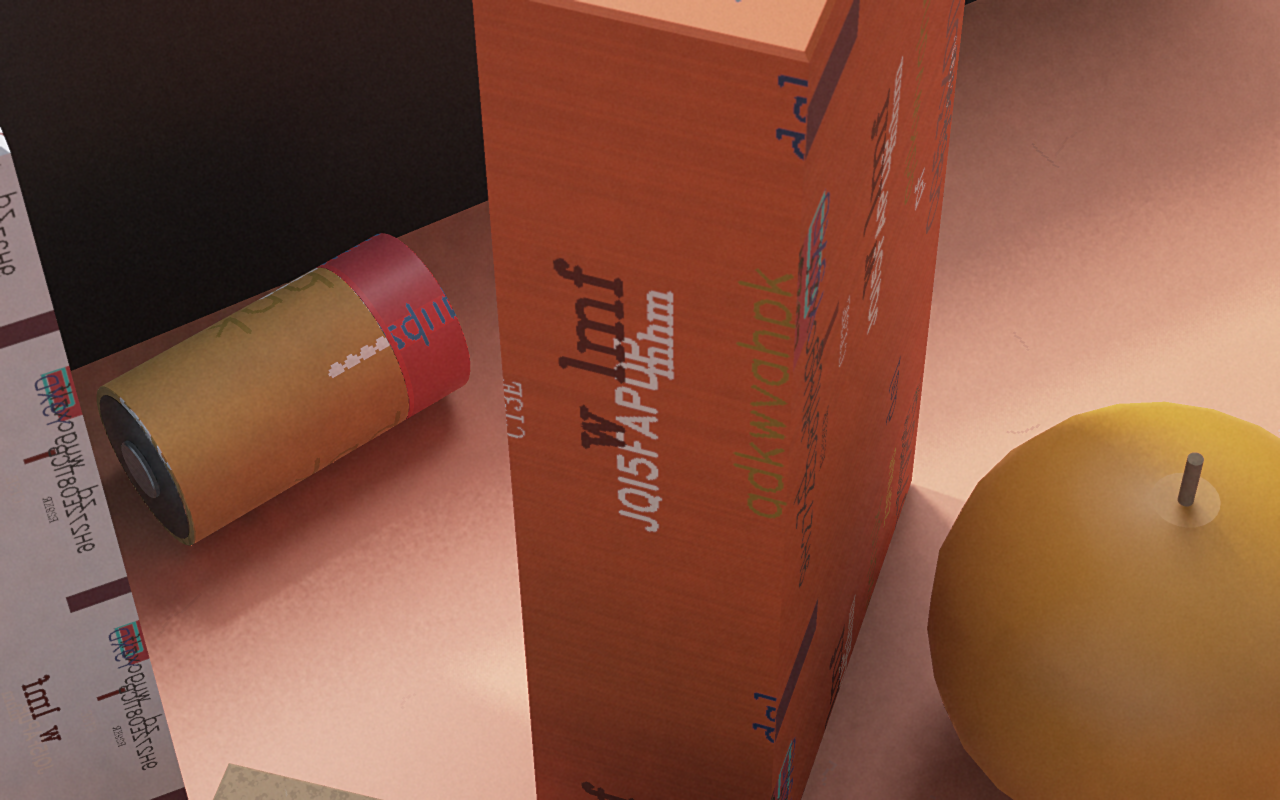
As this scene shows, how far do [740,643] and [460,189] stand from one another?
179 millimetres

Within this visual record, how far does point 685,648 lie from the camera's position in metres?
0.388

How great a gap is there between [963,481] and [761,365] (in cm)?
16.8

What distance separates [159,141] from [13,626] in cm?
13.4

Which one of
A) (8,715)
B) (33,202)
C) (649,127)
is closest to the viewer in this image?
(649,127)

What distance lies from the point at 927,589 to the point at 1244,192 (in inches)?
4.80

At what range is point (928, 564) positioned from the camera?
0.482 m

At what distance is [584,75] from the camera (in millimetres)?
305

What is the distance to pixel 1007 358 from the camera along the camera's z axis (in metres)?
0.513

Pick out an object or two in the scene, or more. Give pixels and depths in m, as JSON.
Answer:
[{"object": "battery", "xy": [284, 387], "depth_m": 0.472}]

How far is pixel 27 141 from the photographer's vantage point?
468 mm

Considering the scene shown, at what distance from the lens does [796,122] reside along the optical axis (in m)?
0.299

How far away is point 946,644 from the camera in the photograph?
42.1 cm

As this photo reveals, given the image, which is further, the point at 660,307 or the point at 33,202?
the point at 33,202

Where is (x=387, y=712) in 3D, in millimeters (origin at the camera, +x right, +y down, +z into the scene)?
(-44, 55, 463)

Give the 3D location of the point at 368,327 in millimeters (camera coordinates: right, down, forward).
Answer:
(-49, -13, 479)

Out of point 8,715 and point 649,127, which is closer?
point 649,127

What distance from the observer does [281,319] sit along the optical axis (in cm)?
47.8
